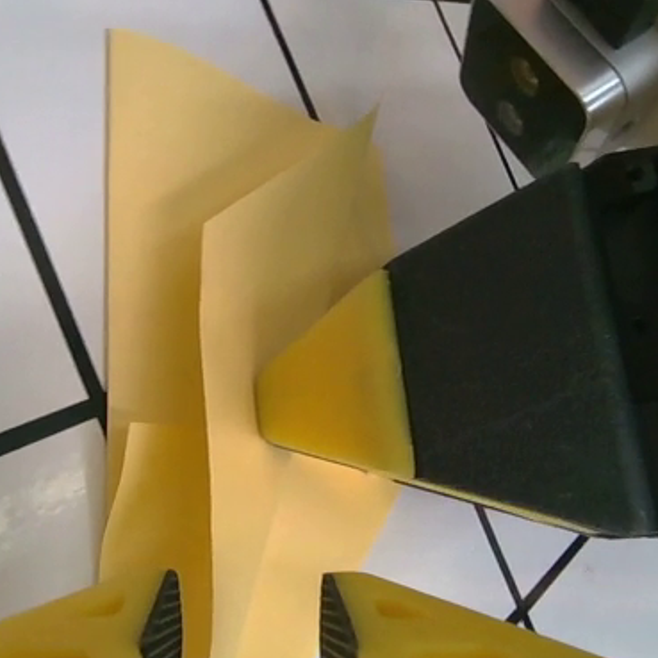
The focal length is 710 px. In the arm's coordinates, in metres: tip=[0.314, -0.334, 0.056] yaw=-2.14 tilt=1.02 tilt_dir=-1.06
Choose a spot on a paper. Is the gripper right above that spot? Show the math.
Paper: at (193, 236)
Where the gripper would land: (94, 610)
Offset right in the picture ~ 0.017 m
Offset up in the picture ~ 0.083 m
Picture right, in the arm's axes = (cos(yaw), sin(yaw)) = (cos(-2.14), sin(-2.14)) = (-0.539, -0.842)
Picture up, in the arm's axes = (-sin(yaw), cos(yaw)) = (0.842, -0.539)
Move = offset right * picture right + offset up * picture up = 0.017 * (-0.539, -0.842) + 0.083 * (0.842, -0.539) = (0.061, -0.059) m
Goal = tip + move = (0.314, -0.334) + (0.061, -0.059) = (0.375, -0.393) m
Distance to move = sqrt(0.061**2 + (-0.059)**2) = 0.085 m
Lined up (within 0.02 m)? 0.085 >= 0.02, so no
